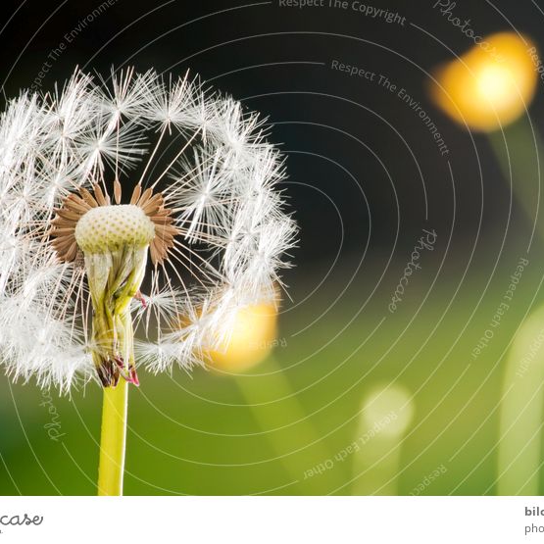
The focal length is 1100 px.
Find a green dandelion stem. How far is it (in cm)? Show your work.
Position in the image: (113, 439)
Opposite edges: (109, 494), (121, 377)
Size in pixels = √((121 - 109)² + (494 - 377)²) = 118 px
True size ≈ 1.4 cm
Depth = focal length × true size / size in pixels = 1100 × 1.4 / 118 = 13.1 cm
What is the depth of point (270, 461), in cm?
13.7
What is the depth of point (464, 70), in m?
0.14
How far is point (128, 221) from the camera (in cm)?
12.2
